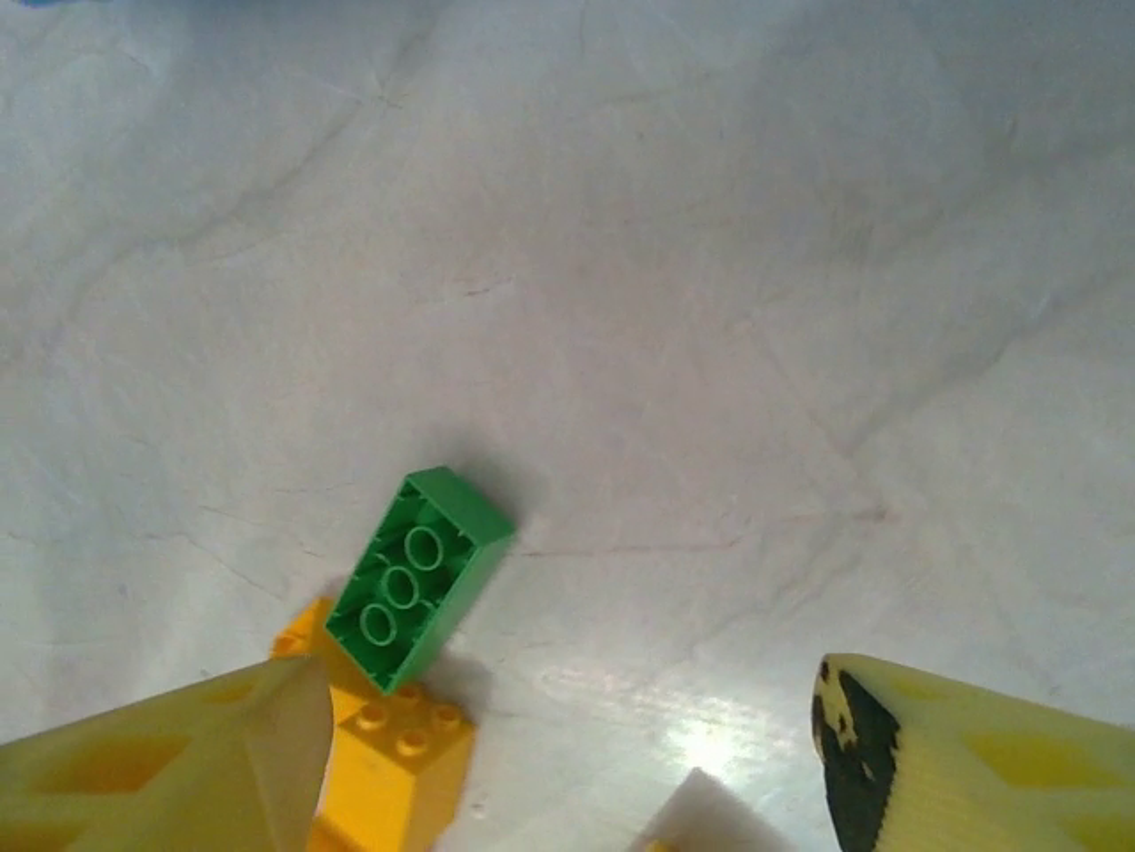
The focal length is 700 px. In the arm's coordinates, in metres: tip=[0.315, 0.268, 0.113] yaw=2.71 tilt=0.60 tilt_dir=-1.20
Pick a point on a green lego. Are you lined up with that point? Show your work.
Green lego: pixel (428, 563)
Going straight down, the gripper lands at: (738, 542)
Error right in the picture ≈ -0.086 m
Error up in the picture ≈ -0.010 m
Picture right, in the arm's axes = (cos(yaw), sin(yaw)) = (cos(2.71), sin(2.71)) = (-0.908, 0.418)
Picture up, in the arm's axes = (-sin(yaw), cos(yaw)) = (-0.418, -0.908)
Move = error right × picture right + error up × picture up = -0.086 × (-0.908, 0.418) + (-0.010) × (-0.418, -0.908) = (0.082, -0.027) m
New position = tip + move = (0.315, 0.268) + (0.082, -0.027) = (0.397, 0.241) m
Length of the move = √(0.082² + (-0.027)²) = 0.086 m
Lined up (within 0.02 m)? 0.086 ≥ 0.02, so no
